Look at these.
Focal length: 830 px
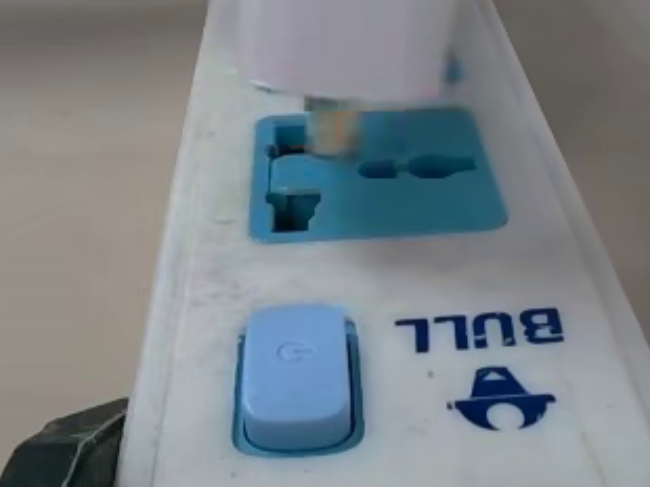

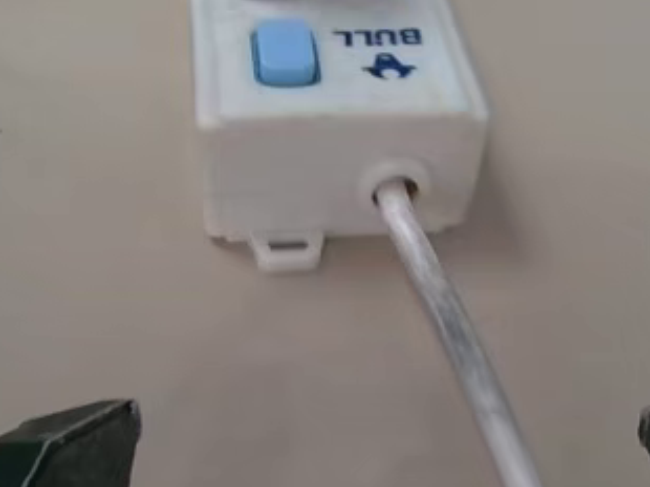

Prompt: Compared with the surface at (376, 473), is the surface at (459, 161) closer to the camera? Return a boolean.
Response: False

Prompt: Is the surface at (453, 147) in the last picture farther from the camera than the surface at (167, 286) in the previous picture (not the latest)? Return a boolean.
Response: True

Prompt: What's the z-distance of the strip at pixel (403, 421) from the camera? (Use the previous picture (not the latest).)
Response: 79 mm.

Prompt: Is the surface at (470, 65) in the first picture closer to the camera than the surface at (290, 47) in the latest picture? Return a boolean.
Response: True

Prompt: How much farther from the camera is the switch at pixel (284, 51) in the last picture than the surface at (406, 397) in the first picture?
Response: 98 mm.

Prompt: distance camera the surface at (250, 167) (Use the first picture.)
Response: 119 mm.

